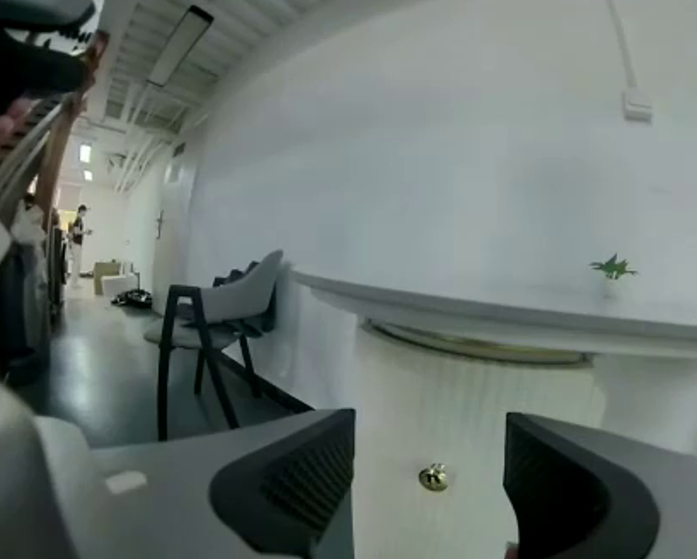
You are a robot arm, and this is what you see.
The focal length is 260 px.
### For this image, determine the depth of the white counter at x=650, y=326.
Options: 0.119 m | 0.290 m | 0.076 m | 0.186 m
0.076 m

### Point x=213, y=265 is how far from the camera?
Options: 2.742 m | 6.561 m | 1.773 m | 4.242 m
1.773 m

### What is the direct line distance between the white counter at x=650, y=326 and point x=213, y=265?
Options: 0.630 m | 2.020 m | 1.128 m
2.020 m

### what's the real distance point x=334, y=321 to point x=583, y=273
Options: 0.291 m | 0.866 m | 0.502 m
0.866 m

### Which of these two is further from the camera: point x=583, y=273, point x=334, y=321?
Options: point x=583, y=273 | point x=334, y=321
point x=334, y=321

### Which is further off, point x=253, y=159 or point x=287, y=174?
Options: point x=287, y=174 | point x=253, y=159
point x=253, y=159

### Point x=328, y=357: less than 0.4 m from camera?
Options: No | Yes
No

